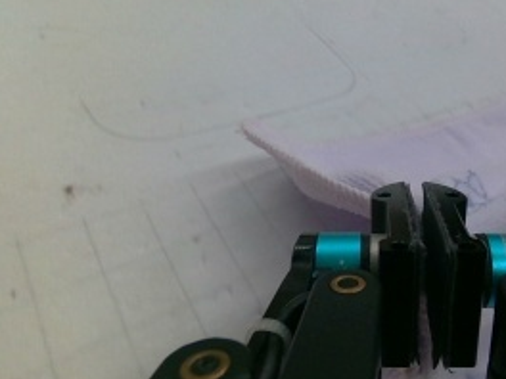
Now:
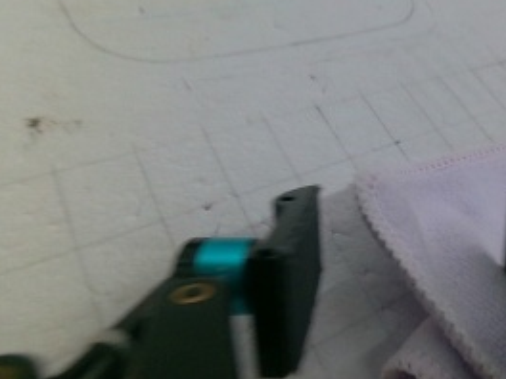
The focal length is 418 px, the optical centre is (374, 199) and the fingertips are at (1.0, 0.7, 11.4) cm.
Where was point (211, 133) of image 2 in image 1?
[198, 187]
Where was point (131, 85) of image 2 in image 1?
[136, 157]
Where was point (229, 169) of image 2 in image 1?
[211, 212]
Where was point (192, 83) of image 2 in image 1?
[182, 152]
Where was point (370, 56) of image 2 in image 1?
[320, 121]
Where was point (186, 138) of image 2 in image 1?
[179, 192]
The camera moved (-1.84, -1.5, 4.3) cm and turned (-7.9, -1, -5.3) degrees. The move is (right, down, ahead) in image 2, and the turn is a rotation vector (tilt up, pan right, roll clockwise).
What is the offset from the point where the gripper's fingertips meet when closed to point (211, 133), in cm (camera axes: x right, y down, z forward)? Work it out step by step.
Same point in image 1: (198, 187)
Lens distortion: small
Without the rotation = (198, 187) rotated by (7.9, 1, 5.3) degrees = (208, 113)
Parallax in y = 113 - 133 = -20 px
Pixels from centre = 113 - 199 = -86 px
Depth = (focal length * move down - pixels from centre * move ahead) / parallax = (418 * (-1.5) - (-86) * 4.3) / (-20) = (-627 - (-369.8)) / (-20) = -257.2 / (-20) = 12.9 cm
Right of the camera = (x - centre x) * depth / focal length = (211 - 374) * 12.9 / 418 = -5.0 cm
Down from the camera = (y - centre y) * depth / focal length = (133 - 199) * 12.9 / 418 = -2.0 cm
Offset = (right, down, depth) - fingertips = (-5.0, -2.0, 12.9) - (1.0, 0.7, 11.4) = (-6.0, -2.7, 1.5) cm
Between the fingers? no
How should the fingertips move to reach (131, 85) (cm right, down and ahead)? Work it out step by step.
Same point in image 1: (136, 157)
Lens distortion: small
Without the rotation = (136, 157) rotated by (7.9, 1, 5.3) degrees = (147, 76)
Parallax in x = 147 - 131 = 16 px
Pixels from centre = 147 - 374 = -227 px
Depth = (focal length * move right - pixels from centre * move ahead) / parallax = (418 * (-1.84) - (-227) * 4.3) / 16 = (-769.12 - (-976.1)) / 16 = 206.98 / 16 = 12.9 cm
Right of the camera = (x - centre x) * depth / focal length = (131 - 374) * 12.9 / 418 = -7.5 cm
Down from the camera = (y - centre y) * depth / focal length = (85 - 199) * 12.9 / 418 = -3.5 cm
Offset = (right, down, depth) - fingertips = (-7.5, -3.5, 12.9) - (1.0, 0.7, 11.4) = (-8.5, -4.2, 1.5) cm
Between the fingers? no
